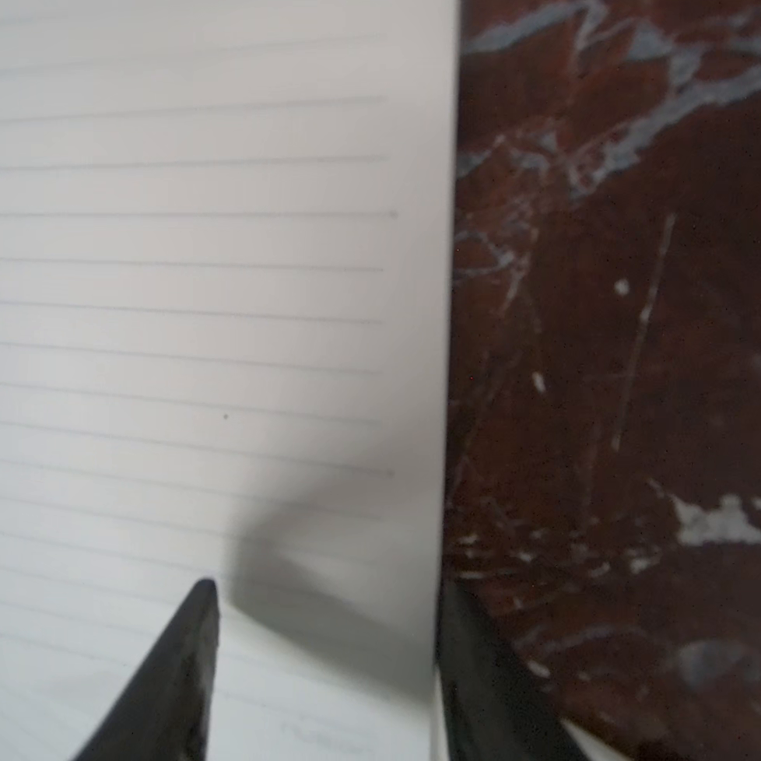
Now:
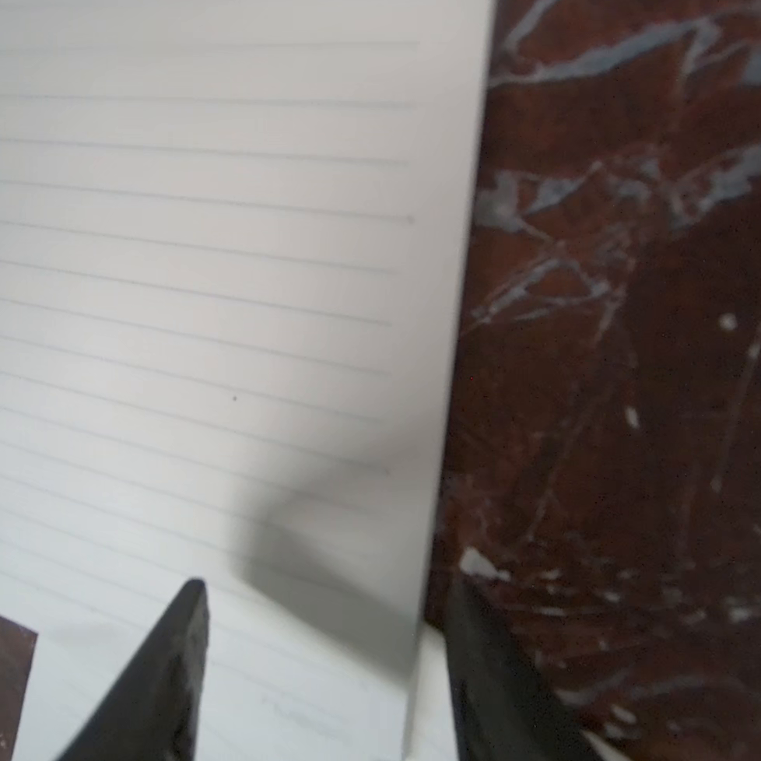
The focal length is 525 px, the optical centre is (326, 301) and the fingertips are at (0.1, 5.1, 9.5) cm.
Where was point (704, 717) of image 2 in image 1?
[610, 664]
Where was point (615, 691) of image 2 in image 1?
[531, 647]
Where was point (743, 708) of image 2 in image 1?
[644, 653]
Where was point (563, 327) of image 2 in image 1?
[474, 297]
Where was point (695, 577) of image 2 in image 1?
[598, 532]
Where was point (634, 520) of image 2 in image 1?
[543, 482]
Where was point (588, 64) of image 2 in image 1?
[490, 41]
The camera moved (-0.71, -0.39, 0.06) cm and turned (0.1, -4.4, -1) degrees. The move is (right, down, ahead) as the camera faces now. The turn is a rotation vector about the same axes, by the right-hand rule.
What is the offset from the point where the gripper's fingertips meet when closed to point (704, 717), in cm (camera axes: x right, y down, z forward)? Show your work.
In image 1: (610, 664)
Lens distortion: small
Corrected for the turn = (610, 664) rotated by (-0.1, 4.4, 1) degrees = (658, 688)
Shift in x = 658 - 704 = -46 px
Pixels from centre = 658 - 326 = 332 px
Depth = (focal length * move right - pixels from centre * move ahead) / shift = (525 * (-0.71) - 332 * 0.06) / (-46) = (-372.75 - 19.92) / (-46) = -392.67 / (-46) = 8.5 cm
Right of the camera: about 6.2 cm
Down from the camera: about 6.3 cm
Offset = (right, down, depth) - fingertips = (6.2, 6.3, 8.5) - (0.1, 5.1, 9.5) = (6.1, 1.2, -1.0) cm
Is that point where the fingertips would close? no
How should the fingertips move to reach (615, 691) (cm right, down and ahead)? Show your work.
In image 1: (531, 647)
Lens distortion: small
Corrected for the turn = (531, 647) rotated by (-0.1, 4.4, 1) degrees = (573, 664)
Shift in x = 573 - 615 = -42 px
Pixels from centre = 573 - 326 = 247 px
Depth = (focal length * move right - pixels from centre * move ahead) / shift = (525 * (-0.71) - 247 * 0.06) / (-42) = (-372.75 - 14.82) / (-42) = -387.57 / (-42) = 9.2 cm
Right of the camera: about 5.1 cm
Down from the camera: about 6.4 cm
Offset = (right, down, depth) - fingertips = (5.1, 6.4, 9.2) - (0.1, 5.1, 9.5) = (5.0, 1.3, -0.3) cm
Is that point where the fingertips would close? no
